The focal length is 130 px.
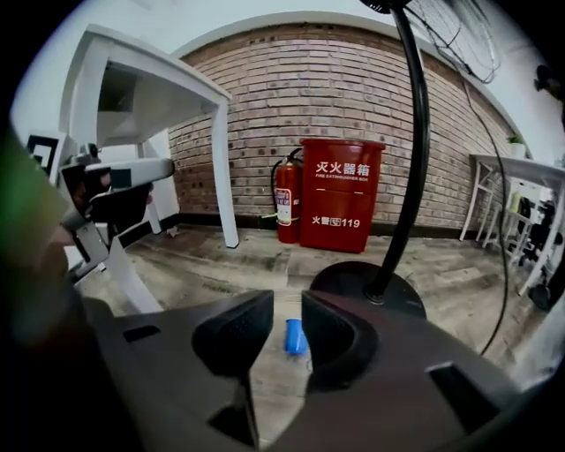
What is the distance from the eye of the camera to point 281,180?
2.022 feet

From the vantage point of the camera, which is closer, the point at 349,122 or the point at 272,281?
the point at 272,281

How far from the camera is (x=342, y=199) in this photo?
1.791 ft

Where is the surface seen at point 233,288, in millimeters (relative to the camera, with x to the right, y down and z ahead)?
(-209, 237, 447)

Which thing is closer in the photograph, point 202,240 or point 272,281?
point 272,281

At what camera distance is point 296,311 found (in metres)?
0.37

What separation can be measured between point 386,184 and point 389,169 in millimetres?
93

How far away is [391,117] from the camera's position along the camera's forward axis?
1.722ft

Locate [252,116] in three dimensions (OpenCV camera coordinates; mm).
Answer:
(-217, -627, 631)

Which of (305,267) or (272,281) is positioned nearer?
(272,281)

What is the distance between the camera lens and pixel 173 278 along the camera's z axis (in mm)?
450

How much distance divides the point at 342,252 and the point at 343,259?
0.165 ft

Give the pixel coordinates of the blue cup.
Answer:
(294, 336)

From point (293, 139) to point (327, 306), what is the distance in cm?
79.0

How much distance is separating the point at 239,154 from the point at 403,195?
1058 mm

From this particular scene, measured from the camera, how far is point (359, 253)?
24.88 inches

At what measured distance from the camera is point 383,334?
0.04 m

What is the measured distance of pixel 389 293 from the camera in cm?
34.3
